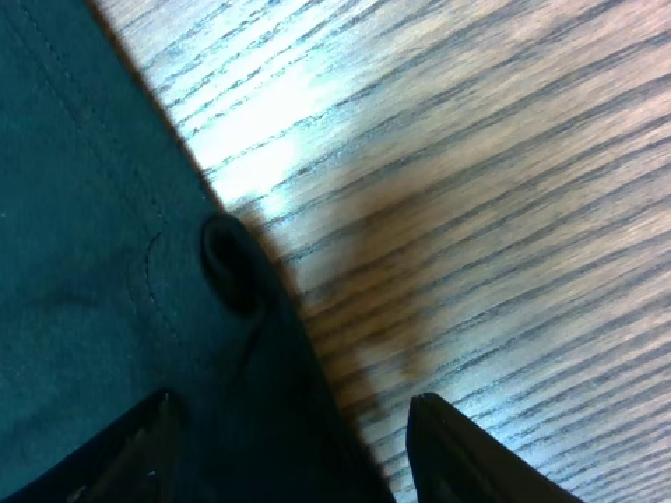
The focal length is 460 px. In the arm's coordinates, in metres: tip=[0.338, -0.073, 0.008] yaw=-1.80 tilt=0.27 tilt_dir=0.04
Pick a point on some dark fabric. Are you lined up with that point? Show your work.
Dark fabric: pixel (39, 309)
Spot straight below the gripper: (296, 383)
Gap right in the picture ≈ -0.064 m
Gap up in the picture ≈ 0.016 m
Picture right, in the arm's axes = (cos(yaw), sin(yaw)) = (cos(-1.80), sin(-1.80)) = (-0.227, -0.974)
Picture up, in the arm's axes = (-sin(yaw), cos(yaw)) = (0.974, -0.227)
Move = gap right × picture right + gap up × picture up = -0.064 × (-0.227, -0.974) + 0.016 × (0.974, -0.227) = (0.030, 0.059) m
Target = tip + move = (0.338, -0.073) + (0.030, 0.059) = (0.368, -0.014) m
Distance to move = √(0.030² + 0.059²) = 0.066 m
Lined up (within 0.02 m)? 0.066 ≥ 0.02, so no
